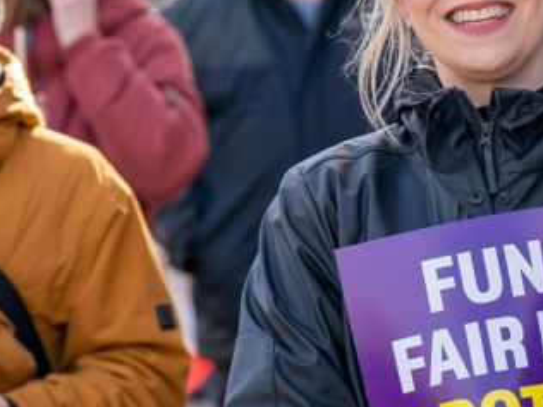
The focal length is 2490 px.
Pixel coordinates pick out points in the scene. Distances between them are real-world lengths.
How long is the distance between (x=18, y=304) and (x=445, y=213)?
1.19 metres

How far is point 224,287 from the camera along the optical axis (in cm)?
636

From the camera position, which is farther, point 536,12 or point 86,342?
point 86,342

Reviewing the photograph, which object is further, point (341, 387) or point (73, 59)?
point (73, 59)

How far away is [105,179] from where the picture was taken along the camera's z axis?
438 cm

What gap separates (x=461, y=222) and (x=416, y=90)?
24 cm

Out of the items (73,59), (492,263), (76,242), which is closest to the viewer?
(492,263)

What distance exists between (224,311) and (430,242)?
3.20 metres

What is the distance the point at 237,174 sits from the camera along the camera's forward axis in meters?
6.39

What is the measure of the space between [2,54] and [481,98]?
1.34 metres

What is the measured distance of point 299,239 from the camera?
10.8ft

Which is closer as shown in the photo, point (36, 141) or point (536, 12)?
point (536, 12)

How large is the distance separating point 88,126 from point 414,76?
2330mm

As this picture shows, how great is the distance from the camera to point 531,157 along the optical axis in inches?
129

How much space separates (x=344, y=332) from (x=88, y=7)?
258cm

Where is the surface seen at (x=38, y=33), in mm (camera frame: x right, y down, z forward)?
(-539, -396, 5842)

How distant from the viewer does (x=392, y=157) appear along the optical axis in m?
3.34

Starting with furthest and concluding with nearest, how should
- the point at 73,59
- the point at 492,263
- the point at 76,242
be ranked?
the point at 73,59, the point at 76,242, the point at 492,263

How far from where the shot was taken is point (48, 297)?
4.29m

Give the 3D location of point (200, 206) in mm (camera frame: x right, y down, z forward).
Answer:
(-183, 9, 6446)

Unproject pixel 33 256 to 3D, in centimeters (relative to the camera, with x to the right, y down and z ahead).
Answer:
(-40, 9, 426)

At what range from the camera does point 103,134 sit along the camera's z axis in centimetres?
558

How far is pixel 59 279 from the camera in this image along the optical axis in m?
4.28
